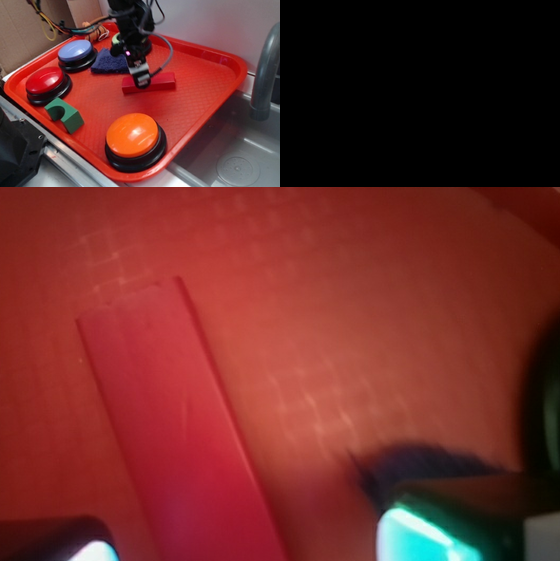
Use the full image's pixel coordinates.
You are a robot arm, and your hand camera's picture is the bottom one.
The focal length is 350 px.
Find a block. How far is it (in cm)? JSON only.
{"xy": [188, 450], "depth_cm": 8.4}
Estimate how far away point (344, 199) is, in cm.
10.5
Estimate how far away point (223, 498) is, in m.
0.083
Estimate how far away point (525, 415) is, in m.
0.100
